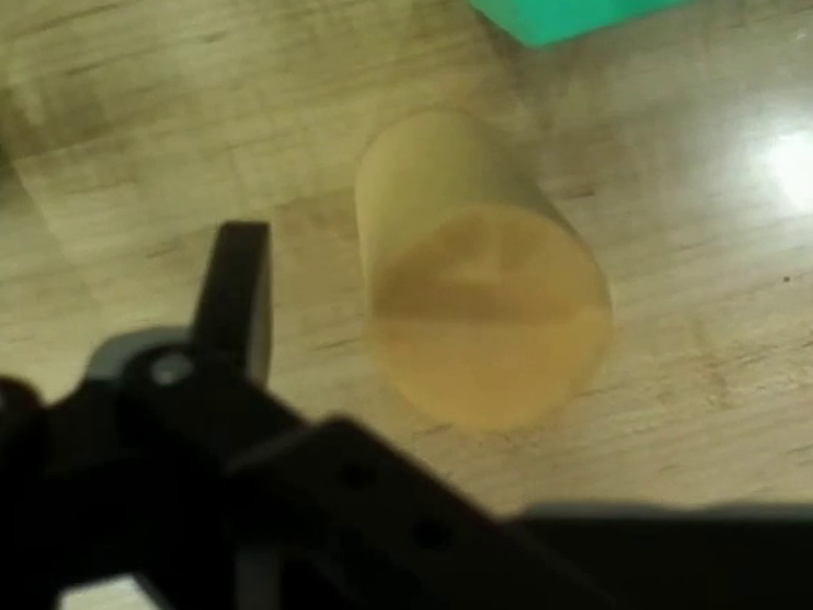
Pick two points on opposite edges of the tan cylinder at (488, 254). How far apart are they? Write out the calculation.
True size ≈ 3.5 cm
Opposite edges: (373, 344), (552, 206)
Apparent size = √((552 - 373)² + (344 - 206)²) = 226 px
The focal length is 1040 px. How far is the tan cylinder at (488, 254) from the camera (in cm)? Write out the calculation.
Depth = focal length × true size / apparent size = 1040 × 3.5 / 226 = 16.1 cm
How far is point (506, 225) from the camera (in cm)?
15.7
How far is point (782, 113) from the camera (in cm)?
23.5
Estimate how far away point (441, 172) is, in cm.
18.2
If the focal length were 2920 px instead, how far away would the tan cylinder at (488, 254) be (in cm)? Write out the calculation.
Depth = focal length × true size / apparent size = 2920 × 3.5 / 226 = 45.2 cm
